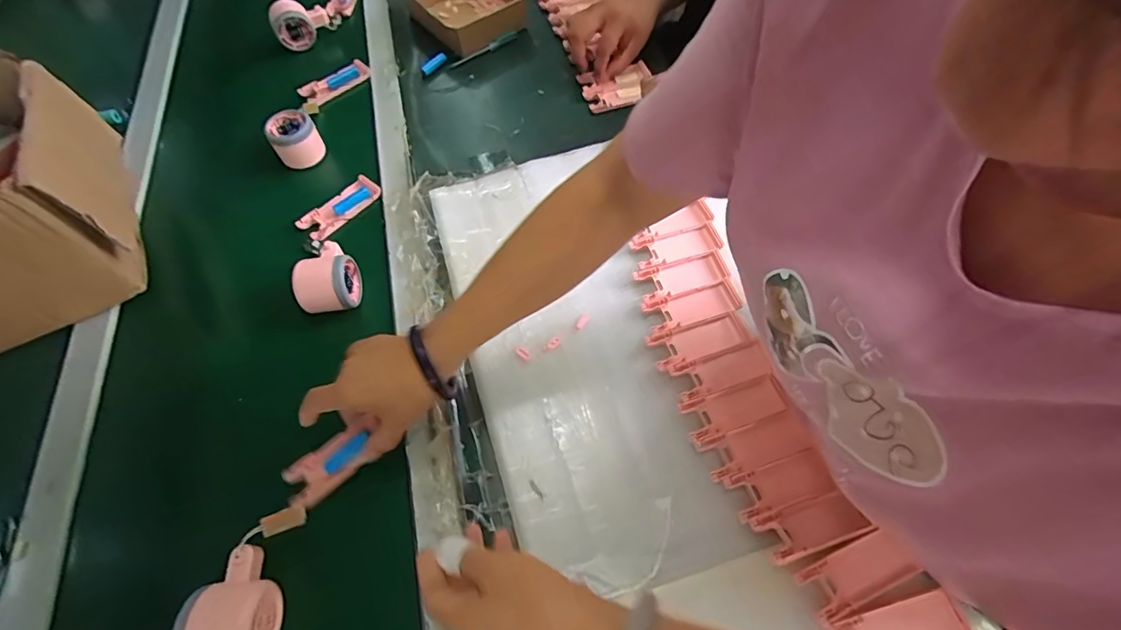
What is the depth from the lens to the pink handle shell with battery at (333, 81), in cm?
76.1
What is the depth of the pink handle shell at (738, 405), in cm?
49.2
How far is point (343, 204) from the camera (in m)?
0.626
